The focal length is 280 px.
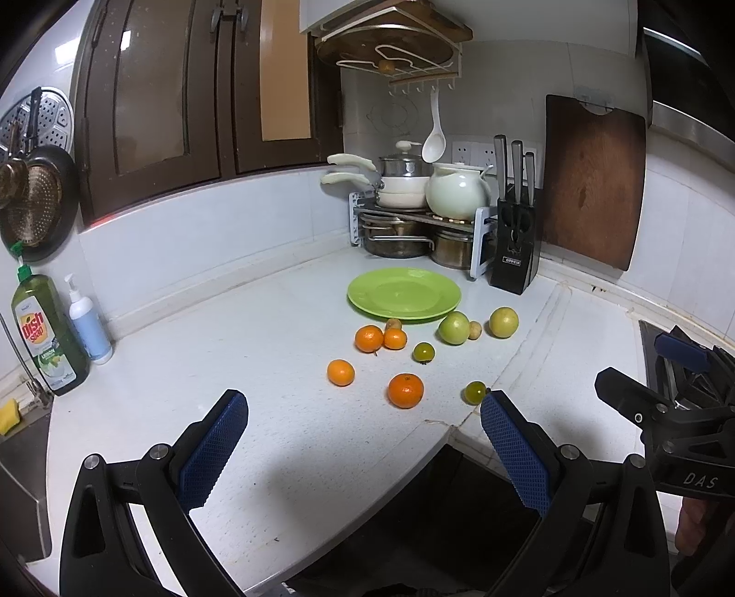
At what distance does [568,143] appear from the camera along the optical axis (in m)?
0.442

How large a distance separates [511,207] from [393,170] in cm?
34.0

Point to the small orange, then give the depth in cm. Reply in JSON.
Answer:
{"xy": [341, 372], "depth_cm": 34.3}

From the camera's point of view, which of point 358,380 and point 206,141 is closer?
point 358,380

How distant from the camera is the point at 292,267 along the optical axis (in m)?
0.728

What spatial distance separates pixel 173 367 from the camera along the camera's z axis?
38.0cm

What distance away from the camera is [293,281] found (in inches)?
25.36

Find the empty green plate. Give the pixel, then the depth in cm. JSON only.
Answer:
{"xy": [404, 294], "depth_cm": 56.3}

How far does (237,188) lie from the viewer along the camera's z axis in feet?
1.846

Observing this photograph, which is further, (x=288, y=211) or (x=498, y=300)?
(x=288, y=211)

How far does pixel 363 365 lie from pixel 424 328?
132 mm

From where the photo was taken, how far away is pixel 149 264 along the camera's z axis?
0.475m

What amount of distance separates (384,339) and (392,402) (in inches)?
4.30

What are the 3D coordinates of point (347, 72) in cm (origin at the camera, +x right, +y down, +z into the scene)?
(-5.2, -74.3, 64.5)

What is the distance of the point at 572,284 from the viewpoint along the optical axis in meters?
0.590

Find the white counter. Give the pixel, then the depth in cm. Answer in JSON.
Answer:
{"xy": [257, 349], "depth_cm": 42.4}

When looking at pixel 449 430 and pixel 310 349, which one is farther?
pixel 310 349

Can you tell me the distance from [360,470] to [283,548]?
0.112 m

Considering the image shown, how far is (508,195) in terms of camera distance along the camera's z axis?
1.597 ft

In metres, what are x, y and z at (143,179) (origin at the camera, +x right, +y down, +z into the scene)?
(-0.495, -0.296, 0.437)
